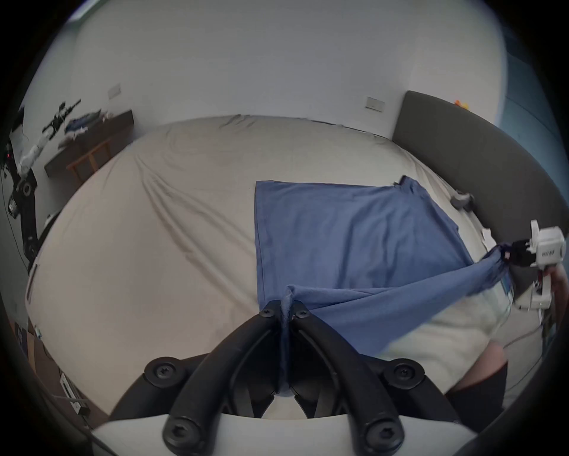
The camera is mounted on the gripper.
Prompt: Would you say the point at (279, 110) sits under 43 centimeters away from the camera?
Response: No.

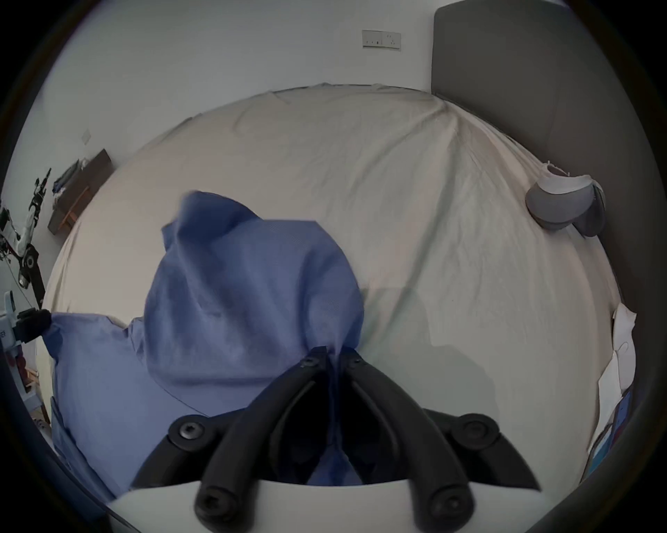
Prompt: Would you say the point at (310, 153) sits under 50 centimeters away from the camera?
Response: Yes.

